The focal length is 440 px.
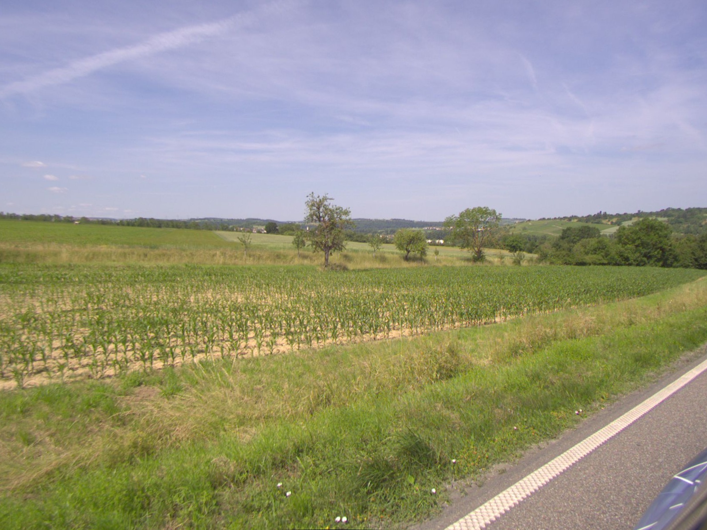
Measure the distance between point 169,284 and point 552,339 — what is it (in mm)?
14207

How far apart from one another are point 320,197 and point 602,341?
31285 millimetres

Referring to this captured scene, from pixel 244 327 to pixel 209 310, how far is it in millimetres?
2091

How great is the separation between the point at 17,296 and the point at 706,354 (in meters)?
17.2

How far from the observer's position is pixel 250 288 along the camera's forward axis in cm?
2016

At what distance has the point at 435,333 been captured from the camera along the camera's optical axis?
11.5 m

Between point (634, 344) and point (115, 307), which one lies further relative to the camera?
point (115, 307)

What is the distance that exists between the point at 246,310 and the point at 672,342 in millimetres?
9511

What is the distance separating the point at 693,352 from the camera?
7589 millimetres

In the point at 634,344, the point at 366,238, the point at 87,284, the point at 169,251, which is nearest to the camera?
the point at 634,344

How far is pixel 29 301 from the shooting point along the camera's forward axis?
1214cm

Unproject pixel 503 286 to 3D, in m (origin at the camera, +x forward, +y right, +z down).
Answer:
(26.93, 9.07, 1.23)

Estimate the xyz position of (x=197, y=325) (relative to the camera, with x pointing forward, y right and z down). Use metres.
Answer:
(11.23, -4.05, 1.51)

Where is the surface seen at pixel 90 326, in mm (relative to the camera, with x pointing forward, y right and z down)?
(9455, -5794, 1303)

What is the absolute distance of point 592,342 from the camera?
7996 millimetres

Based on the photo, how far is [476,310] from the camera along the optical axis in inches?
564

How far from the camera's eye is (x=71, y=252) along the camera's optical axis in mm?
33497

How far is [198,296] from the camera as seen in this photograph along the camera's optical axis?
671 inches

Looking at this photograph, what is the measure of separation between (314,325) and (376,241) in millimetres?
56460

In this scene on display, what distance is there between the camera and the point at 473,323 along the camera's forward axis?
551 inches

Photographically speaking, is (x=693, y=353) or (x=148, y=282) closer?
(x=693, y=353)

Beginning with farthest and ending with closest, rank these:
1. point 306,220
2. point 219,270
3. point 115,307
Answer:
point 306,220 > point 219,270 > point 115,307

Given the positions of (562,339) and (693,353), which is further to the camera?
(562,339)
